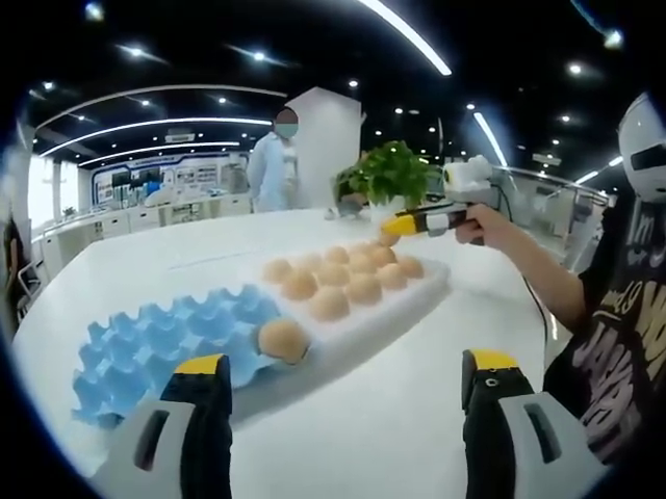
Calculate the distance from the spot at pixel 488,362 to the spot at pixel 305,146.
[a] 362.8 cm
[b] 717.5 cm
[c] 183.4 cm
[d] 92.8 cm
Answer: [a] 362.8 cm
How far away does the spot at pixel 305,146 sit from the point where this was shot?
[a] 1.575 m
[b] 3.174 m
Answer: [b] 3.174 m
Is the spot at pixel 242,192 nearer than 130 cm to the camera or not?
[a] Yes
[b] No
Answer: [b] No
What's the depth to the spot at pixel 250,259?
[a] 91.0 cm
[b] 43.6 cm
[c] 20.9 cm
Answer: [b] 43.6 cm
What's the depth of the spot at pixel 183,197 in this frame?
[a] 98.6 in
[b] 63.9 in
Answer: [a] 98.6 in
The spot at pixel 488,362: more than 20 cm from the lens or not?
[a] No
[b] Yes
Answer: [a] No
